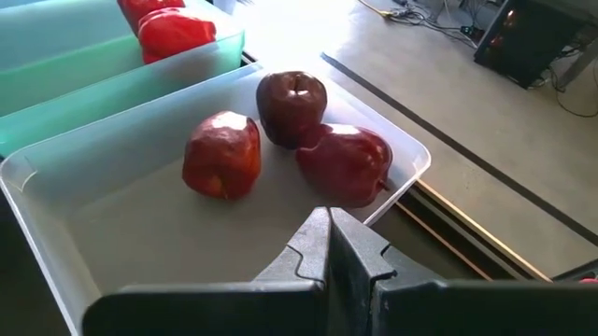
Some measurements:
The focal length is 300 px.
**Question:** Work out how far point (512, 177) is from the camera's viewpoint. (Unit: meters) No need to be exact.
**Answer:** 1.6m

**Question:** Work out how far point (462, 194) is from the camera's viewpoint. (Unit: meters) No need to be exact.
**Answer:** 1.5m

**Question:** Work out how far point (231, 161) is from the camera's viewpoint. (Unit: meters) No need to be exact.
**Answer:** 0.2m

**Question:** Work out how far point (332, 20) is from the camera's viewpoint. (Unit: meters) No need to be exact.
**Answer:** 2.5m

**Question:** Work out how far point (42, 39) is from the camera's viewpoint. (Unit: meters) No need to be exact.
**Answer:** 0.3m

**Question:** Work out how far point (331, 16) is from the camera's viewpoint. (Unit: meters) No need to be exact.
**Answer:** 2.5m

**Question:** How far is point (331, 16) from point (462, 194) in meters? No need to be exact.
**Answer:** 1.8m

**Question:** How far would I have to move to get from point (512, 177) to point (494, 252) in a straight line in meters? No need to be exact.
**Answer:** 1.6m

